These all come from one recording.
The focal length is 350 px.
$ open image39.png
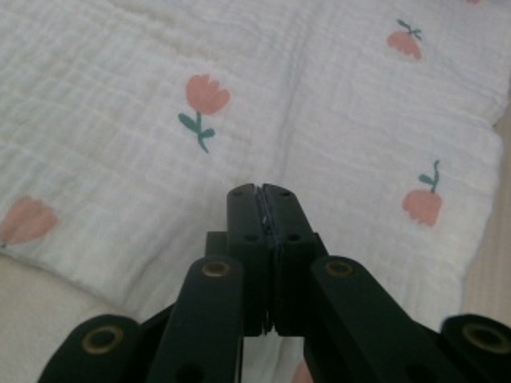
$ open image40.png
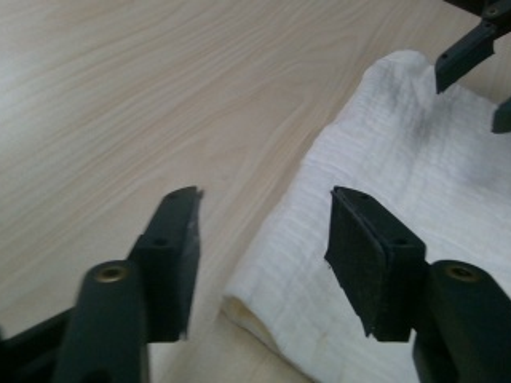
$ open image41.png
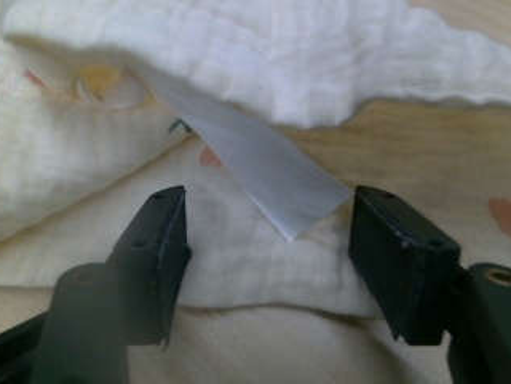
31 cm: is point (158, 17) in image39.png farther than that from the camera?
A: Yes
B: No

B

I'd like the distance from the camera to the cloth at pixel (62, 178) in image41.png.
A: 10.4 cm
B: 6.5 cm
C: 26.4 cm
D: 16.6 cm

A

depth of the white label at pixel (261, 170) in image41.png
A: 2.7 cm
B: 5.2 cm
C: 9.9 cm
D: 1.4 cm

C

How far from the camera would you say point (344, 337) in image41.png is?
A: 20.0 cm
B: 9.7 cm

B

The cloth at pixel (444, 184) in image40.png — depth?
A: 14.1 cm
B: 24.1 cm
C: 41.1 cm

B

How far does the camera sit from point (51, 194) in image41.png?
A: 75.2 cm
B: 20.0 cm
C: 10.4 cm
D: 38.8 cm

C

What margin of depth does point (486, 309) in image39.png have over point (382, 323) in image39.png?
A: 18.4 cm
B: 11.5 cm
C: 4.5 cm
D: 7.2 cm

D

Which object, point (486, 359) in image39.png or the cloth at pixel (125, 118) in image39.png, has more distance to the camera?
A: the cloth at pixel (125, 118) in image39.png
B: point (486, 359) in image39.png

A

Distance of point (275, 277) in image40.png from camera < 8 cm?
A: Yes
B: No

B

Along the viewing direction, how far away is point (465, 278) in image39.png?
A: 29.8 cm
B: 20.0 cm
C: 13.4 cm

C

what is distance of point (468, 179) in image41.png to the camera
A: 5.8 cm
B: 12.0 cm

B

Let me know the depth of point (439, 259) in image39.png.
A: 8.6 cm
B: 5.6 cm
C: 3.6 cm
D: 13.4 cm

D

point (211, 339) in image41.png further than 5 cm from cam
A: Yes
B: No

A

